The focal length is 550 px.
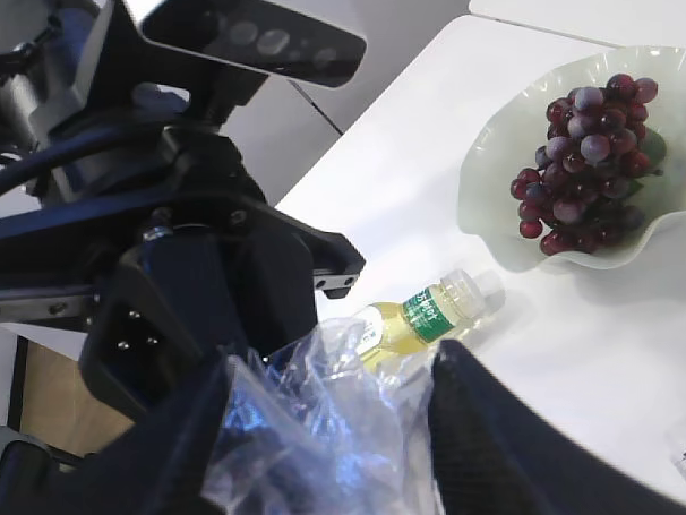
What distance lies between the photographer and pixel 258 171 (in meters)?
1.209

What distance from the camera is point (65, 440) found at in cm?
242.8

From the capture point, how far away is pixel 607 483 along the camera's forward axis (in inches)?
2.80

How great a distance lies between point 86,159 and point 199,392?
0.113 metres

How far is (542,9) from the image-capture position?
67.0 cm

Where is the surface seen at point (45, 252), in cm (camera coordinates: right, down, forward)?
(-7.9, -0.1, 14.9)

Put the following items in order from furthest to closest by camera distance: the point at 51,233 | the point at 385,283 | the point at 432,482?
the point at 385,283 > the point at 51,233 > the point at 432,482

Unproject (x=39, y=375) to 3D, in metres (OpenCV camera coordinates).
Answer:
(-1.621, 0.627, 2.997)

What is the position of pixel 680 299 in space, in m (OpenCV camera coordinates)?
(0.233, 0.029, 0.389)

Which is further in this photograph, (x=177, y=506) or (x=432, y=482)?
(x=432, y=482)

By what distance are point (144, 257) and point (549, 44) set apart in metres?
0.606

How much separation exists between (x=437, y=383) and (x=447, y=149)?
55.7 centimetres

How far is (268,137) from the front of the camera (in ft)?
3.842

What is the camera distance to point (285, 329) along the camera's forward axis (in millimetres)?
167

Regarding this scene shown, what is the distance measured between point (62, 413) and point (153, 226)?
2808 mm

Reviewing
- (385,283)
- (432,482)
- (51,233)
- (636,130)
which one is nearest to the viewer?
(432,482)

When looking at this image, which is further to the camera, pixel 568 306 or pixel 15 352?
pixel 15 352

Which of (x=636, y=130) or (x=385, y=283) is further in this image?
(x=385, y=283)

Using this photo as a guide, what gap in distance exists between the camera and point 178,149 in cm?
17.1

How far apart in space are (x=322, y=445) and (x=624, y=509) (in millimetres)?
57

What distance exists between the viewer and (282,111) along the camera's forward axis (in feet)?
3.762

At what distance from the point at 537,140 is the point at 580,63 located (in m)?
0.075

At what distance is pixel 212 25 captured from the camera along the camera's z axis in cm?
13.7
